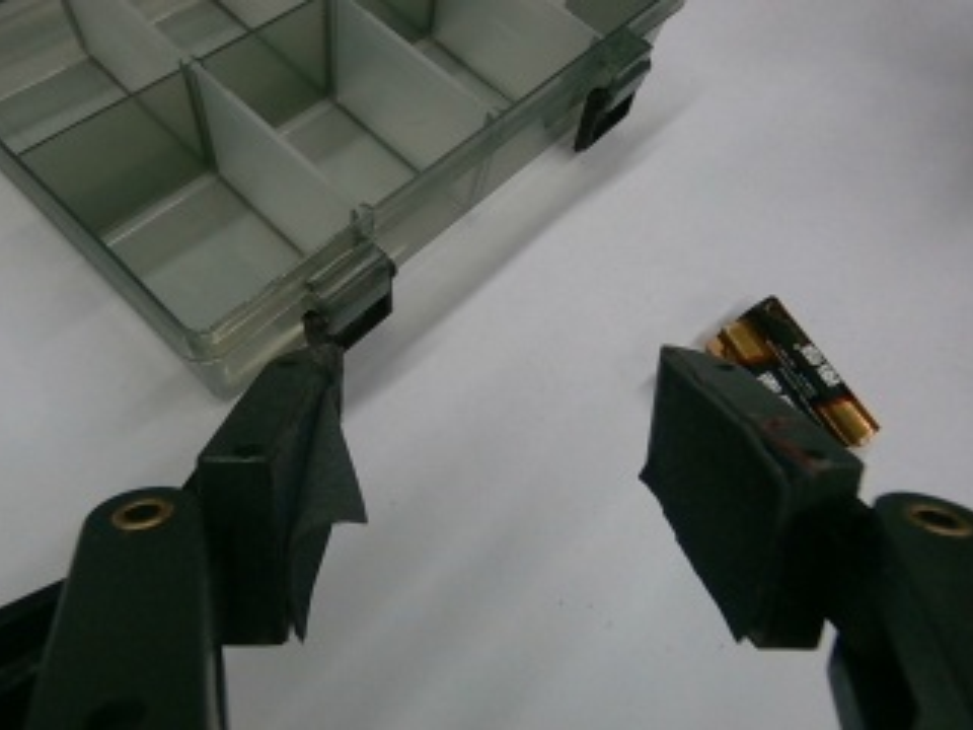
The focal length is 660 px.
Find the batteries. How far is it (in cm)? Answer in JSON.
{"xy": [795, 372], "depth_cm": 19.2}
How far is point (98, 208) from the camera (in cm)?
17.6
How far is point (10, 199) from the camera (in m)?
0.188
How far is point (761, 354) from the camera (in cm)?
19.2
